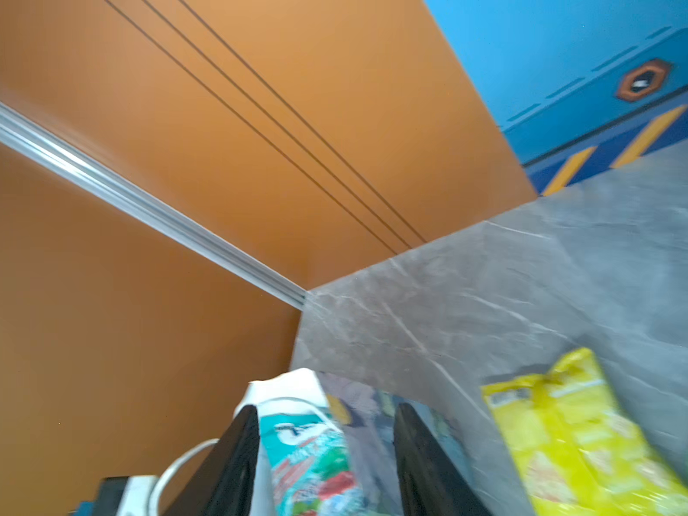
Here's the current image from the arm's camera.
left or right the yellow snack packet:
right
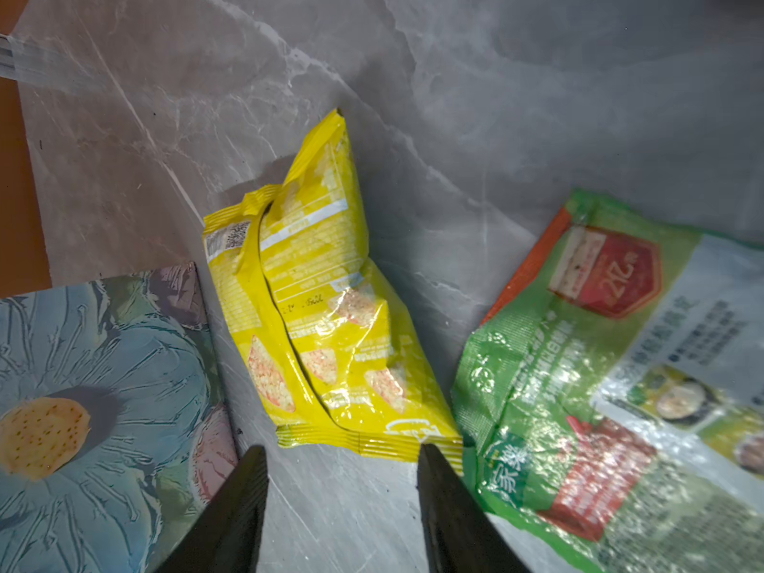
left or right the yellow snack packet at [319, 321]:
left
